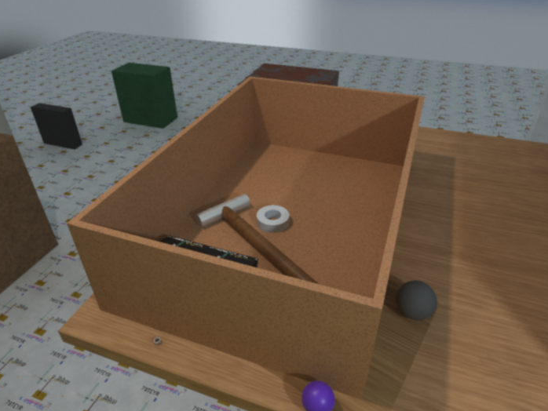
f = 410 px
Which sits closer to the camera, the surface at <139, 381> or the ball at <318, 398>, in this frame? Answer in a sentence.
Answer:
Between the surface at <139, 381> and the ball at <318, 398>, the one closer to the camera is the ball at <318, 398>.
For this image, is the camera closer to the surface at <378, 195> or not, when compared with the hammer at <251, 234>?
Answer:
No
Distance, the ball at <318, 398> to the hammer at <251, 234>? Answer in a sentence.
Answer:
The estimated distance from the hammer at <251, 234> to the ball at <318, 398> is 317 millimeters.
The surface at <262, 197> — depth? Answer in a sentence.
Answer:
The surface at <262, 197> is at a depth of 859 millimeters.
